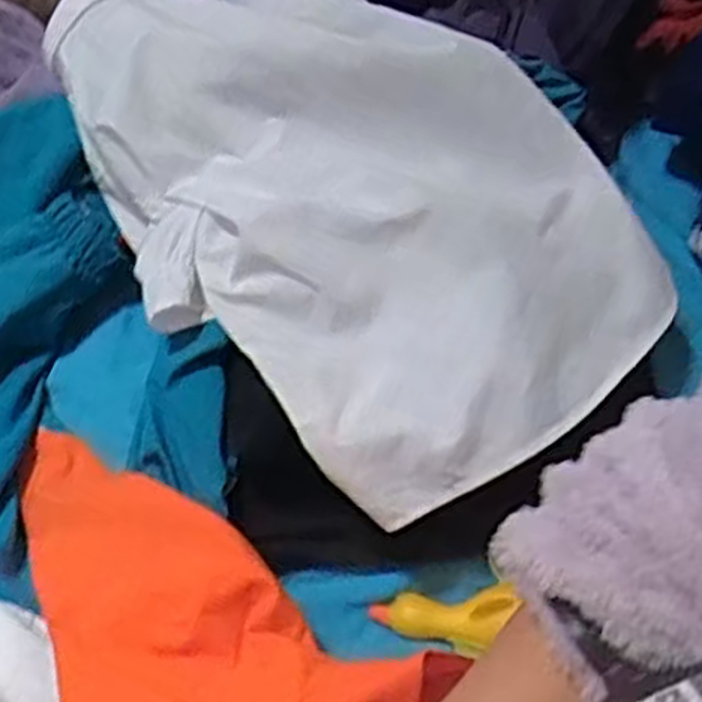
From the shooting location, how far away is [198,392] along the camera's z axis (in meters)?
0.635

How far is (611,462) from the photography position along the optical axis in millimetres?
399

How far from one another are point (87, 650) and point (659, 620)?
368mm

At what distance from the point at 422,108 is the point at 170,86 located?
18.7 centimetres

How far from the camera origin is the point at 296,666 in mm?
578

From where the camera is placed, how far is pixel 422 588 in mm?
666

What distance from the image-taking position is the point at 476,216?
668 millimetres

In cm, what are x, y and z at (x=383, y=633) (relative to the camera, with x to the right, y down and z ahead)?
(2.1, 19.1, 64.9)

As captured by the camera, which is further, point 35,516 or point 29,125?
point 29,125

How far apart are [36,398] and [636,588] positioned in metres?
0.507

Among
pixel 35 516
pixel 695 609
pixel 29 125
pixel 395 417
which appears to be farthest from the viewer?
pixel 29 125

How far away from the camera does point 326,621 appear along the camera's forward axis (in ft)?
2.144

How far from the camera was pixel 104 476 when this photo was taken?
680 mm

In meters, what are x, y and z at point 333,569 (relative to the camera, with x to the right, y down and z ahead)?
(-0.012, 0.152, 0.667)

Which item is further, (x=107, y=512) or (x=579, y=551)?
(x=107, y=512)

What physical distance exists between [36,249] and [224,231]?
0.615 feet

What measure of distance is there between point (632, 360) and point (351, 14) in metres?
0.324

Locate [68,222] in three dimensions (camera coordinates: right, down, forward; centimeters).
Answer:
(-22.6, -10.2, 74.6)

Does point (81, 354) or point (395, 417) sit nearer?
point (395, 417)

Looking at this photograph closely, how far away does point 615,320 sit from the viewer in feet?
2.226

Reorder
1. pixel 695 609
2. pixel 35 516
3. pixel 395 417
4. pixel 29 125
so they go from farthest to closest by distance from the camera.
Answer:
pixel 29 125, pixel 35 516, pixel 395 417, pixel 695 609

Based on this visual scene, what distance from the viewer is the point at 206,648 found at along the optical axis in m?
0.587

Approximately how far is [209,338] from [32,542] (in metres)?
0.193
